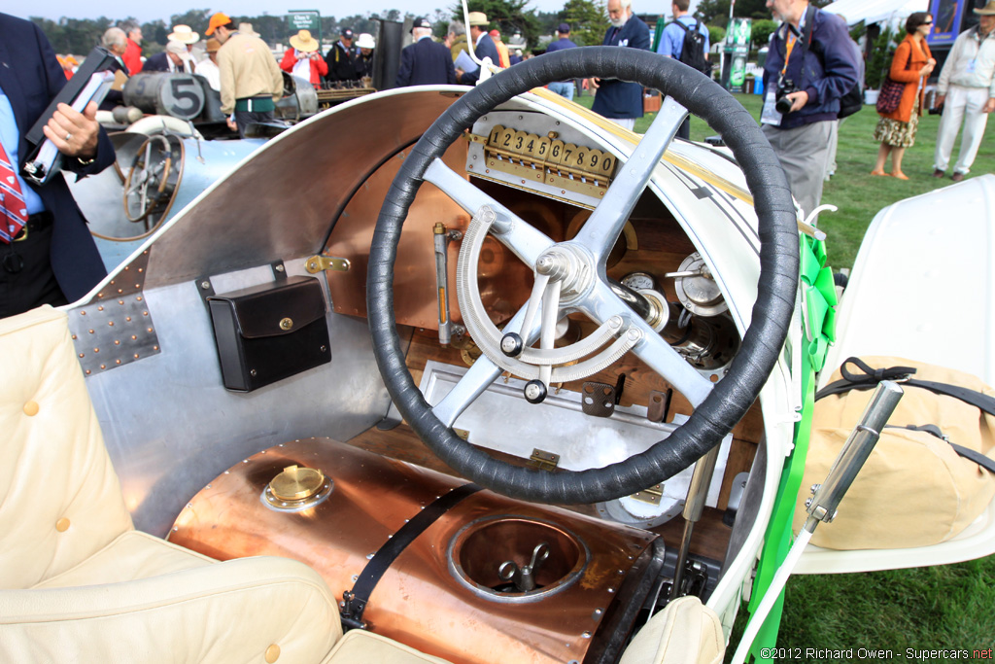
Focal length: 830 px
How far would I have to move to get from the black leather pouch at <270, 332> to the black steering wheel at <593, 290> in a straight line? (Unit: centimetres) ~55.5 cm
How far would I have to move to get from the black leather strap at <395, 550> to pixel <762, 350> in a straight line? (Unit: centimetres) ~49.3 cm
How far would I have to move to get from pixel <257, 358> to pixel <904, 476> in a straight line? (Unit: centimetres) ~82.8 cm
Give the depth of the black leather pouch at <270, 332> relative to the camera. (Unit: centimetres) ~117.6 cm
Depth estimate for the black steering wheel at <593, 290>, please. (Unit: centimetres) ~81.2 cm
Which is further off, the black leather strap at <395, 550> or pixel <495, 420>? Pixel <495, 420>
